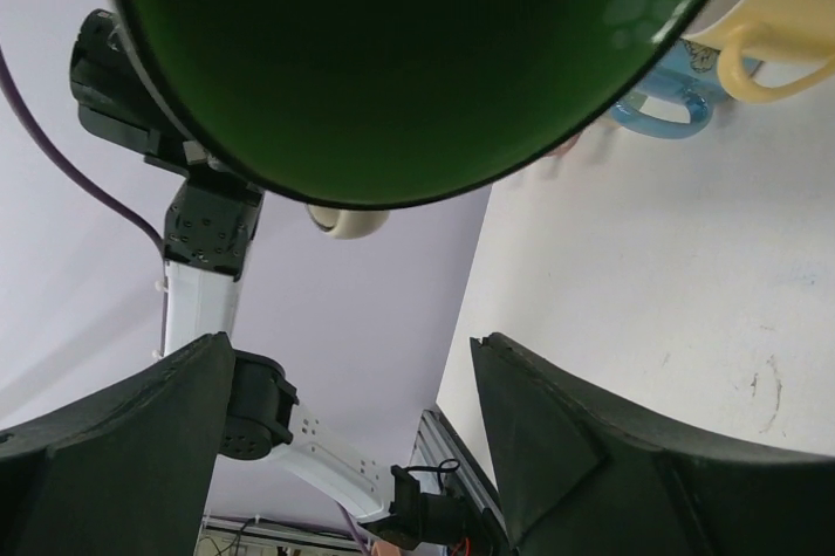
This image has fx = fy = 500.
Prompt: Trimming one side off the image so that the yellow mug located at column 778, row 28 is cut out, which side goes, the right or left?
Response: right

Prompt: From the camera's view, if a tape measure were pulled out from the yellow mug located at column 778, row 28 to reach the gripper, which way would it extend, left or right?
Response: left

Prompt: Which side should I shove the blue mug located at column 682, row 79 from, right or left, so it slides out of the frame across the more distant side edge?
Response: right

